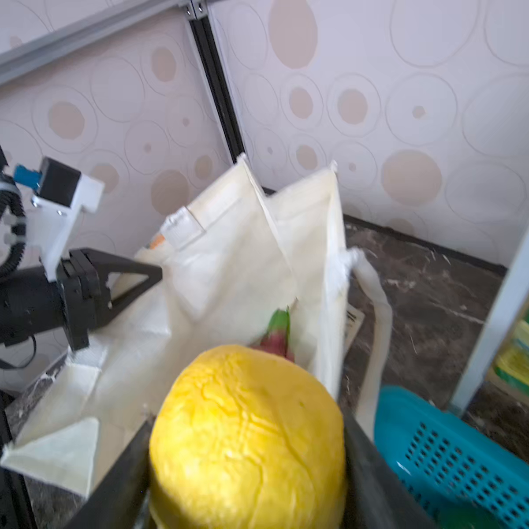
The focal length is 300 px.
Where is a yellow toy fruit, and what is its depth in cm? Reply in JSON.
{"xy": [248, 463], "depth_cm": 6.4}
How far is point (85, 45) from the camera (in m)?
0.479
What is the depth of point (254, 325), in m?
0.422
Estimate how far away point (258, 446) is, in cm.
6.5
